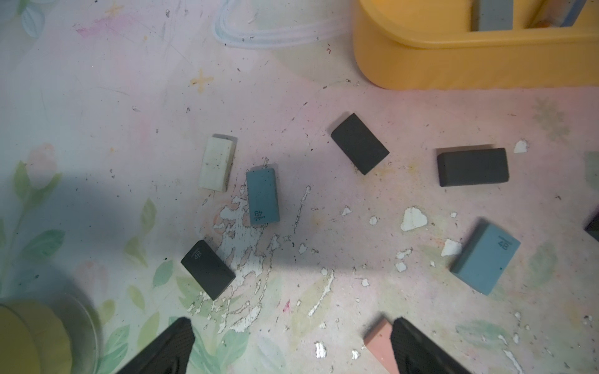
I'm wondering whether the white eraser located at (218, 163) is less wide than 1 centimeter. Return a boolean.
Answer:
false
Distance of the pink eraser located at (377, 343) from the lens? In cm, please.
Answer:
15.9
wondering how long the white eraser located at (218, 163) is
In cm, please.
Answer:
4.7
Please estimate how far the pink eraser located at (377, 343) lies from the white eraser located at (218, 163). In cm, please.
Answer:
18.8
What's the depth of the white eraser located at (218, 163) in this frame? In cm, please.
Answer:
18.6
